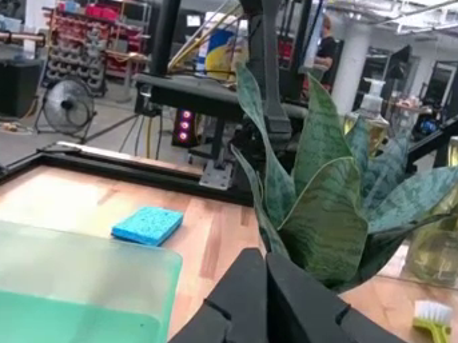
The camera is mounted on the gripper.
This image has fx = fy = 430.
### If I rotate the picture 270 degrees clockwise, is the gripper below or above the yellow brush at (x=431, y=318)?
below

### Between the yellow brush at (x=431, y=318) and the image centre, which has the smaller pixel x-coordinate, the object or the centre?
the centre

